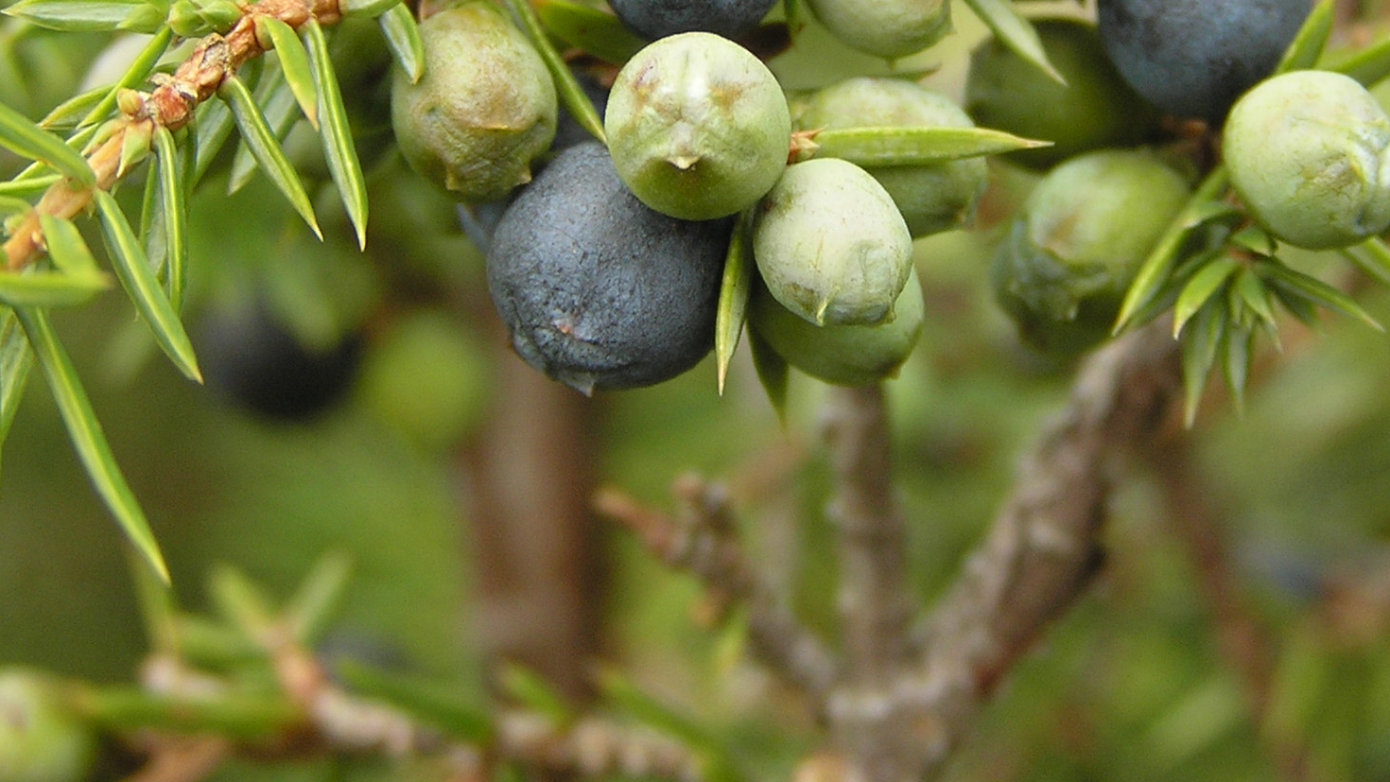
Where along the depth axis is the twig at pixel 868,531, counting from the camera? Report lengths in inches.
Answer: 3.8 inches
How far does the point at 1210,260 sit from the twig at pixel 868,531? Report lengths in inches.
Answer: 1.0 inches
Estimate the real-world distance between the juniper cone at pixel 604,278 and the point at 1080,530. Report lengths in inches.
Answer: 1.2 inches
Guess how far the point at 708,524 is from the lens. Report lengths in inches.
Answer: 3.6 inches
